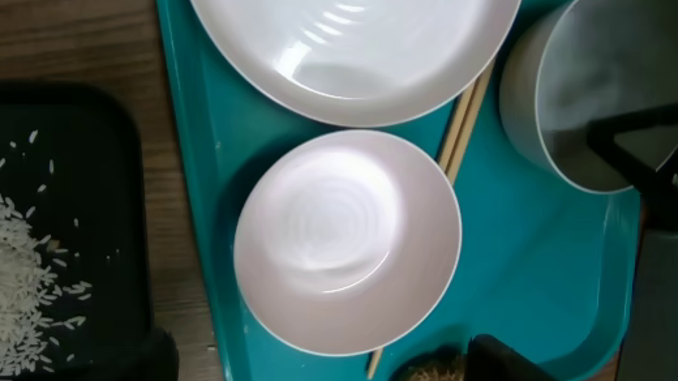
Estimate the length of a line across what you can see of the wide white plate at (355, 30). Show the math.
Real size ≈ 15.5 cm
Edge pixels: (215, 46), (500, 46)
Size in the image = 500 − 215 = 285 px
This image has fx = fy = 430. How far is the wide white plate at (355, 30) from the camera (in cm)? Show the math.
Depth = focal length × real size ÷ size in the image = 430 × 15.5 ÷ 285 = 23.4 cm
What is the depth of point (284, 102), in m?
0.22
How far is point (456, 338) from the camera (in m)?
0.30
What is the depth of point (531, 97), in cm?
23.2
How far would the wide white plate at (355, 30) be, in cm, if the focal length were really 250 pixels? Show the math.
Depth = focal length × real size ÷ size in the image = 250 × 15.5 ÷ 285 = 13.6 cm
